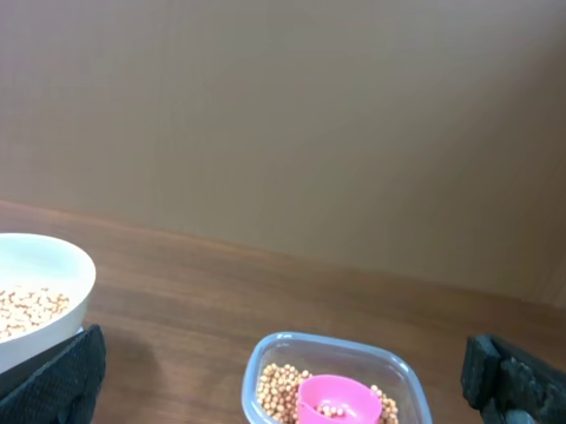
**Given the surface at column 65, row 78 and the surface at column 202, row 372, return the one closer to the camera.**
The surface at column 202, row 372

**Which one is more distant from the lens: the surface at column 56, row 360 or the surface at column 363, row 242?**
The surface at column 363, row 242

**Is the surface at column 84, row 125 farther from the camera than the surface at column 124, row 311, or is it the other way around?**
The surface at column 84, row 125

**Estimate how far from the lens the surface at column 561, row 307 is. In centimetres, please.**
69.0 cm

